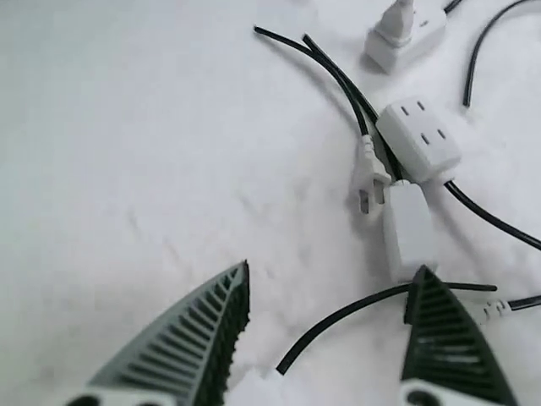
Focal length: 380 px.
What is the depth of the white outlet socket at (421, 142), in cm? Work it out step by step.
Physical size ≈ 4.5 cm
Opposite edges: (395, 102), (441, 172)
Size in pixels = √((441 - 395)² + (172 - 102)²) = 84 px
Distance = focal length · physical size / size in pixels = 380 · 4.5 / 84 = 20.4 cm
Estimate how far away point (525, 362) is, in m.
0.186
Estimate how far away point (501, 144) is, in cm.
21.2
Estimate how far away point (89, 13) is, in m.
0.263
